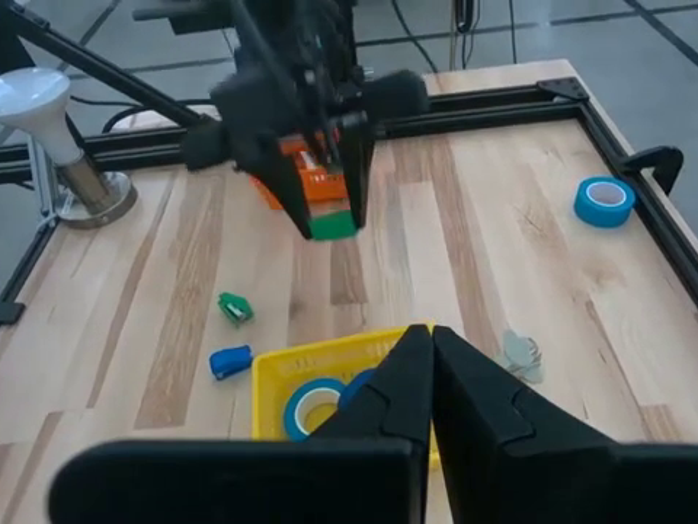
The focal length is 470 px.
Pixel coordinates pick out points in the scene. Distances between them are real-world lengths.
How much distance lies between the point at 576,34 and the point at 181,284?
292.9 centimetres

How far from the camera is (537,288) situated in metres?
0.472

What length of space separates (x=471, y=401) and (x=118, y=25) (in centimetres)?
420.2

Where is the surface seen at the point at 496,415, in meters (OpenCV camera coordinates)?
(0.020, 0.021, 0.063)

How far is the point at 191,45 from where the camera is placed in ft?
10.237

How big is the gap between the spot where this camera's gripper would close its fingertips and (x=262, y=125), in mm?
232

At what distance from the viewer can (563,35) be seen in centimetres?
265.9

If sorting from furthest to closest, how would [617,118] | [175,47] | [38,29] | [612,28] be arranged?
[175,47], [612,28], [617,118], [38,29]

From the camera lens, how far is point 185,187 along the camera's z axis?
2.203ft

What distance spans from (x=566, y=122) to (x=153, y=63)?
9.815ft

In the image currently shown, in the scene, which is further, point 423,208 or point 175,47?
point 175,47

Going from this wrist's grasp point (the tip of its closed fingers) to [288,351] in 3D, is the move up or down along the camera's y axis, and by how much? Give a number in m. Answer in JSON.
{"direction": "down", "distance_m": 0.056}

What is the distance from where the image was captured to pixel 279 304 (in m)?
0.506

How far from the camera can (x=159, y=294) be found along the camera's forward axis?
1.772ft

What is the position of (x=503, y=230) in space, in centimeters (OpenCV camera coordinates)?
(17.9, -3.6, 53.1)

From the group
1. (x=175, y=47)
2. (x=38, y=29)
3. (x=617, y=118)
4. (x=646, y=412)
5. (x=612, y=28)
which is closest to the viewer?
(x=646, y=412)

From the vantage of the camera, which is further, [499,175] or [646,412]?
[499,175]

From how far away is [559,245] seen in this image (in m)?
0.506

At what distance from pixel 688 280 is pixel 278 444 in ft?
1.739

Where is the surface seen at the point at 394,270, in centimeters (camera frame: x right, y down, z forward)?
(5.1, 0.9, 51.6)

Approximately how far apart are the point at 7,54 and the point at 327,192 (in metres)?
0.409

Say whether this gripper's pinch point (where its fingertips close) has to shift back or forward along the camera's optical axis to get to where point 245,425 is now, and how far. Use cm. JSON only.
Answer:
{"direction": "forward", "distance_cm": 31.3}

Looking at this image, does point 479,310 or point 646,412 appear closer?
point 646,412

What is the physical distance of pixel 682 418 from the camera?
364 mm

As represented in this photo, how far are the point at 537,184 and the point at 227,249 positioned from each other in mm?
389

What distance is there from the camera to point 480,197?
0.575 meters

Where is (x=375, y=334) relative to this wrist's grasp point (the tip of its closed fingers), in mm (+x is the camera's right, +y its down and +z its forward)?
(4, 42, 289)
